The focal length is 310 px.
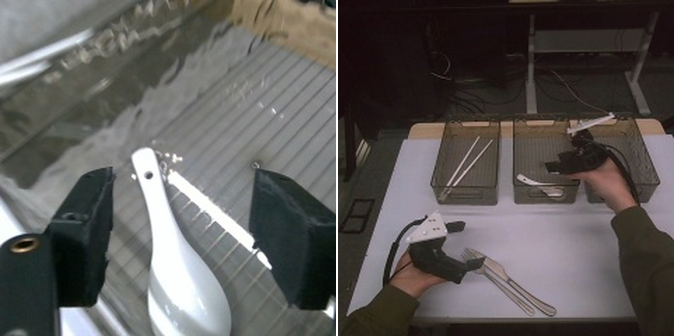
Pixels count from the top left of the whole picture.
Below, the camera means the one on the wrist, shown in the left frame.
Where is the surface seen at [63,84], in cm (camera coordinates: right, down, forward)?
(-10.1, -8.1, 28.9)

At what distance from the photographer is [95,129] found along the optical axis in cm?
25.6

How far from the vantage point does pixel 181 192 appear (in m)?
0.22

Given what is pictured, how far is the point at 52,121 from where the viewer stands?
10.54 inches

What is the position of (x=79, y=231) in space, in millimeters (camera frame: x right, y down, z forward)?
(-20, 14, 68)

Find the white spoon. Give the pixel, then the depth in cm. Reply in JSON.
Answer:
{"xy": [174, 273], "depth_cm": 17.5}

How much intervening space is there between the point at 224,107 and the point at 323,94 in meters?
0.08

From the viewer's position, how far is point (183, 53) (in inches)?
11.31

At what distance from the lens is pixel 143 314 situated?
0.18 metres

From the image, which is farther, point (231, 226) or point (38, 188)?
point (38, 188)

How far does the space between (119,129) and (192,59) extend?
0.10m

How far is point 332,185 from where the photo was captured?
0.666ft

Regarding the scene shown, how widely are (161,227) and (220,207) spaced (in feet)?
0.14

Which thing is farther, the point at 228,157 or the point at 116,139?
the point at 116,139

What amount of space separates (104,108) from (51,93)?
62 millimetres

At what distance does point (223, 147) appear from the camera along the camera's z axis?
0.760 feet

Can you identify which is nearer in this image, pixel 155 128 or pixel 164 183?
pixel 164 183

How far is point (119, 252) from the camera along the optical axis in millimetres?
200
